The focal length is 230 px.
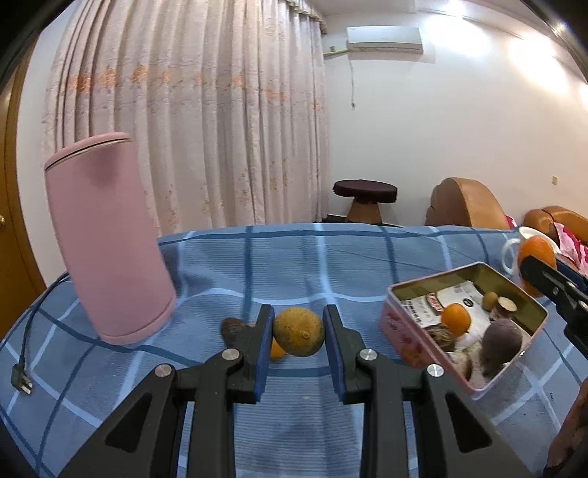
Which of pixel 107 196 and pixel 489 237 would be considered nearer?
pixel 107 196

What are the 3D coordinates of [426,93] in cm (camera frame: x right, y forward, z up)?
(135.1, 161.0, 165.3)

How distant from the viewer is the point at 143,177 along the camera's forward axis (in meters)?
0.752

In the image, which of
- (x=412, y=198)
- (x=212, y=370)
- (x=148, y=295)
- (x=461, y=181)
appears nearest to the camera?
(x=212, y=370)

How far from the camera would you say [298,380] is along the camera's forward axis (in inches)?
7.09

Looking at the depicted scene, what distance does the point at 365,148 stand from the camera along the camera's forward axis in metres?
2.240

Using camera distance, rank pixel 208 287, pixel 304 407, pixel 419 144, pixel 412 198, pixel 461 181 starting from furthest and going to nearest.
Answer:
pixel 412 198
pixel 419 144
pixel 461 181
pixel 208 287
pixel 304 407

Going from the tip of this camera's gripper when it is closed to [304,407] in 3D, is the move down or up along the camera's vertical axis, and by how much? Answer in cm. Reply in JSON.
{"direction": "down", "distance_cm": 9.1}

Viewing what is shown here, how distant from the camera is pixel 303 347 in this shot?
10.4 cm

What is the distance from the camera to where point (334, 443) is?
0.120 m

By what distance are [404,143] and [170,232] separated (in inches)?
90.64

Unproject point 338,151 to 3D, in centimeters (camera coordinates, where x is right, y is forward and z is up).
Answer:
(48.8, 238.2, 116.9)

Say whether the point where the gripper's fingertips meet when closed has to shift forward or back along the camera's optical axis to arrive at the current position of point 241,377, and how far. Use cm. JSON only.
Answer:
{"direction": "back", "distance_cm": 6.1}

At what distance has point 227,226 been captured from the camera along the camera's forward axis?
1.423m

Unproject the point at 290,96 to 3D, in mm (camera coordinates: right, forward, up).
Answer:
(-48, 1581, 1329)

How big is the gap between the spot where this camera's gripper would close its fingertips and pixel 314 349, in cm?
2.9

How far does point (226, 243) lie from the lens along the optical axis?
0.320 metres

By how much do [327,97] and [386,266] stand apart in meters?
2.490

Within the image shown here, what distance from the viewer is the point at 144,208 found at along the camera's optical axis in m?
0.217

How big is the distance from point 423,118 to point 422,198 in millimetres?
888

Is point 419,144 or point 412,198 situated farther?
point 412,198

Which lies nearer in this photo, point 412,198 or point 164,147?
point 164,147

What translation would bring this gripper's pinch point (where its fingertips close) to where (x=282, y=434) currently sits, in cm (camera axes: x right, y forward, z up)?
(-1.0, 0.1, -10.3)

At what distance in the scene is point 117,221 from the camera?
0.562 feet

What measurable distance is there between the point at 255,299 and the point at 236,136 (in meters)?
1.170

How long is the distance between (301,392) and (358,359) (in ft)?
0.409

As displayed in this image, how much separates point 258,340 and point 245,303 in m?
0.179
